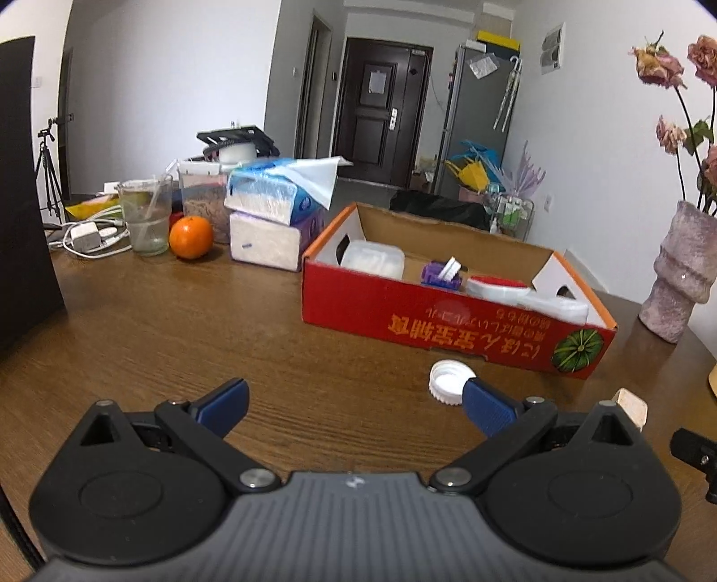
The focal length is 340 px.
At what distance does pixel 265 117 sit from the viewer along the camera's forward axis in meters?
2.344

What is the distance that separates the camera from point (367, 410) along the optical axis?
249 mm

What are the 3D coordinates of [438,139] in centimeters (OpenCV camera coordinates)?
(110.8, -217.7, 411.7)

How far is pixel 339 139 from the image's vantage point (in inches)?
171.12

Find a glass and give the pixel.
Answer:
(146, 215)

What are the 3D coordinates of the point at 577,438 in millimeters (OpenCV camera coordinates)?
(58, 37, 69)

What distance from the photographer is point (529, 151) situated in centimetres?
194.2

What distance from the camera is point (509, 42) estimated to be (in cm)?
212.2

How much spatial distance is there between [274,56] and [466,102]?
64.85 inches

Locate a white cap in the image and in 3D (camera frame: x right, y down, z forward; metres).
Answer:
(448, 381), at (0.076, 0.069, 0.268)

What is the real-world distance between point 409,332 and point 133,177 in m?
3.528

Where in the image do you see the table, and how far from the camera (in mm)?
[179, 340], 282 mm

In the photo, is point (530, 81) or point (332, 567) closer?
point (332, 567)

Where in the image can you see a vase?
(681, 278)

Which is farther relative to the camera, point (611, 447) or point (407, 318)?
point (407, 318)

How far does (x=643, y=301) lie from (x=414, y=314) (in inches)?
37.38

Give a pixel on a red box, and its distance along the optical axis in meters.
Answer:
[430, 323], 0.304 meters

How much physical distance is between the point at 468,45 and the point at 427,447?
309.8 cm

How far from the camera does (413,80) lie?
3.777m

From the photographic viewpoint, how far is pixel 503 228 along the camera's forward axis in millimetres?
1861

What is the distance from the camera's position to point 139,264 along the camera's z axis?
0.391 meters

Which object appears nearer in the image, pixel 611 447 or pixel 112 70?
pixel 611 447

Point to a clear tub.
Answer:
[372,262]
